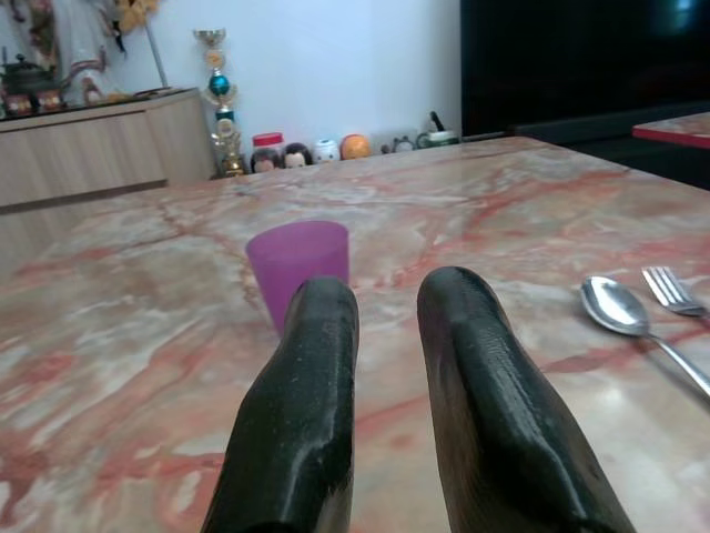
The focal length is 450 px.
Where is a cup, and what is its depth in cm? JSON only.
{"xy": [298, 267], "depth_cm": 29.3}
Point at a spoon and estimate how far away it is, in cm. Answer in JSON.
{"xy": [621, 310], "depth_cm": 31.3}
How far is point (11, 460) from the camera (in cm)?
27.4
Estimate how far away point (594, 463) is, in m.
0.061
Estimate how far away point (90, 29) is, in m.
1.194
